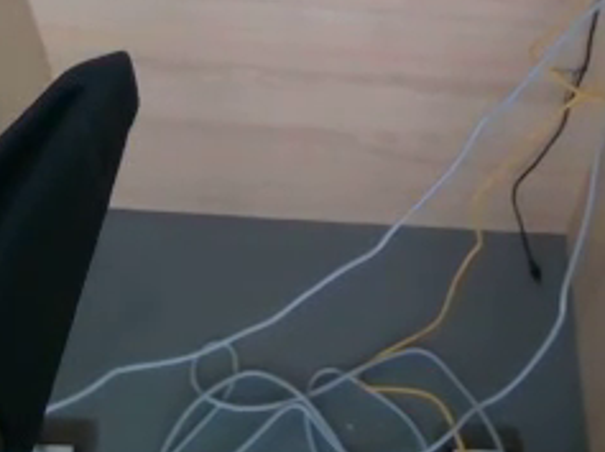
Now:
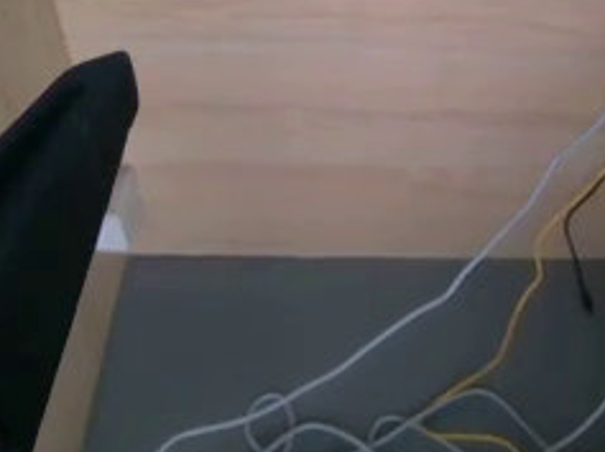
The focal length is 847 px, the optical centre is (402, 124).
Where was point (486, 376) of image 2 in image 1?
[425, 337]
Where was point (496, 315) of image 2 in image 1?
[442, 279]
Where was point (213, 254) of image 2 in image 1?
[177, 207]
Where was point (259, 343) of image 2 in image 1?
[210, 292]
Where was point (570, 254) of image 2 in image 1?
[521, 225]
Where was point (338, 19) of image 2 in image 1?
out of view
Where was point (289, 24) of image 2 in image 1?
out of view
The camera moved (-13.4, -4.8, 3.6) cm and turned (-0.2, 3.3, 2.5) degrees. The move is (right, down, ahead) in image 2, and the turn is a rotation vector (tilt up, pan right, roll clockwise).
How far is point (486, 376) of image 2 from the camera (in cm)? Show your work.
In image 1: (425, 337)
Lens distortion: small
Without the rotation = (425, 337) rotated by (0.2, -3.3, -2.5) degrees = (385, 334)
Shift in x = 385 − 486 = -101 px
Pixels from centre = 385 − 402 = -17 px
Depth = (focal length × move right − pixels from centre × move ahead) ÷ shift = (847 × (-13.4) − (-17) × 3.6) ÷ (-101) = (-11349.8 − (-61.2)) ÷ (-101) = -11288.6 ÷ (-101) = 111.8 cm
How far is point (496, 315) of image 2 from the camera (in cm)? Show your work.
In image 1: (442, 279)
Lens distortion: small
Without the rotation = (442, 279) rotated by (0.2, -3.3, -2.5) degrees = (400, 275)
Shift in x = 400 − 496 = -96 px
Pixels from centre = 400 − 402 = -2 px
Depth = (focal length × move right − pixels from centre × move ahead) ÷ shift = (847 × (-13.4) − (-2) × 3.6) ÷ (-96) = (-11349.8 − (-7.2)) ÷ (-96) = -11342.6 ÷ (-96) = 118.2 cm
